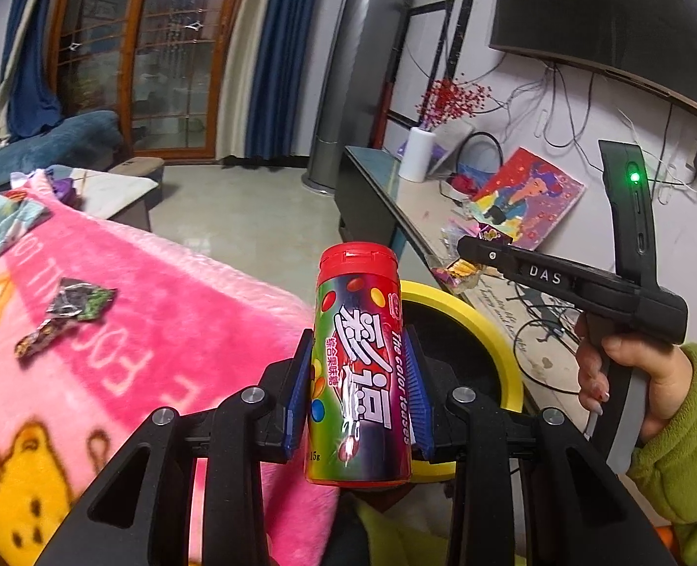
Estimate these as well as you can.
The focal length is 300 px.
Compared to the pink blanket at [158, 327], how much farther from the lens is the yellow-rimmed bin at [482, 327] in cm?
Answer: 15.8
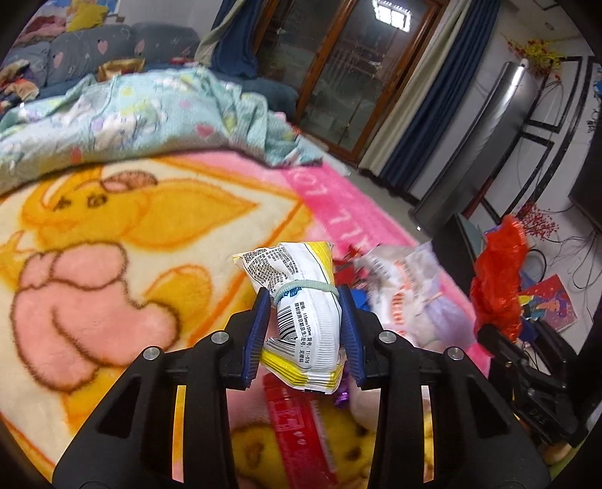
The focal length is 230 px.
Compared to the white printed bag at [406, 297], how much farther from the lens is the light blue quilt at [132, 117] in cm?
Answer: 7.8
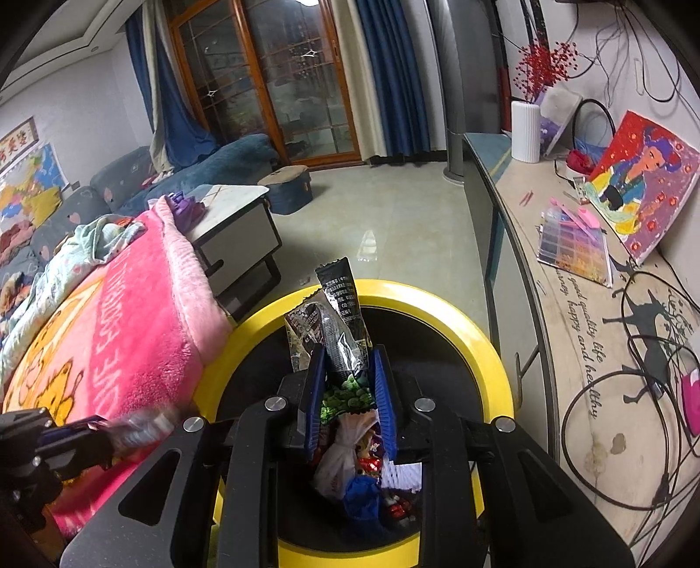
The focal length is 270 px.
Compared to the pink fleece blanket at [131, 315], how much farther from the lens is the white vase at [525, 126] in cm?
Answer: 31.5
